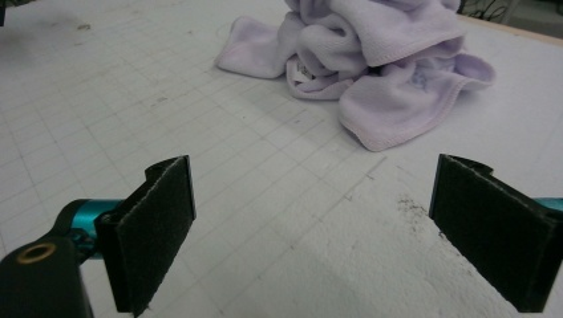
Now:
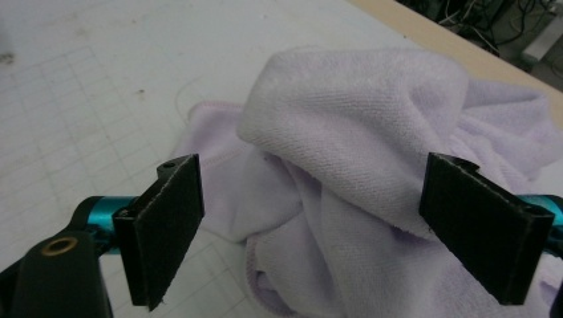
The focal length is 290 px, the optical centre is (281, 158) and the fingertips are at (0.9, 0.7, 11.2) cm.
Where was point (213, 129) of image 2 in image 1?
[249, 33]
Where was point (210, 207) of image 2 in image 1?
[255, 65]
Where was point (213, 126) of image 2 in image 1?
[249, 32]
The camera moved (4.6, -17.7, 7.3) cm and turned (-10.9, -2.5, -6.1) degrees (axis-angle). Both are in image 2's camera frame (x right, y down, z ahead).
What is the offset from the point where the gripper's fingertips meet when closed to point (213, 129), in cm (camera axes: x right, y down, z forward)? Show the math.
Match in image 1: (249, 33)
Lens distortion: small
Corrected for the turn = (249, 33) rotated by (10.9, 2.5, 6.1) degrees = (277, -41)
Shift in y = -41 - 129 = -170 px
Pixels from centre = -41 - 158 = -199 px
Depth = (focal length × move down - pixels from centre × move ahead) / shift = (290 × (-17.7) - (-199) × 7.3) / (-170) = (-5133 - (-1452.7)) / (-170) = -3680.3 / (-170) = 21.6 cm
Right of the camera = (x - centre x) × depth / focal length = (213 - 281) × 21.6 / 290 = -5.1 cm
Down from the camera = (y - centre y) × depth / focal length = (129 - 158) × 21.6 / 290 = -2.2 cm
From the fingertips = (right, down, depth) - fingertips = (-5.1, -2.2, 21.6) - (0.9, 0.7, 11.2) = (-6.0, -2.9, 10.4) cm
Between the fingers? no
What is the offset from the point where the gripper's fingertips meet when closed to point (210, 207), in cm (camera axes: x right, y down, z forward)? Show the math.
Match in image 1: (255, 65)
Lens distortion: small
Corrected for the turn = (255, 65) rotated by (10.9, 2.5, 6.1) degrees = (280, -2)
Shift in y = -2 - 207 = -209 px
Pixels from centre = -2 - 158 = -160 px
Depth = (focal length × move down - pixels from centre × move ahead) / shift = (290 × (-17.7) - (-160) × 7.3) / (-209) = (-5133 - (-1168)) / (-209) = -3965 / (-209) = 19.0 cm
Right of the camera = (x - centre x) × depth / focal length = (210 - 281) × 19.0 / 290 = -4.7 cm
Down from the camera = (y - centre y) × depth / focal length = (207 - 158) × 19.0 / 290 = 3.2 cm
From the fingertips = (right, down, depth) - fingertips = (-4.7, 3.2, 19.0) - (0.9, 0.7, 11.2) = (-5.6, 2.5, 7.8) cm
Between the fingers? no
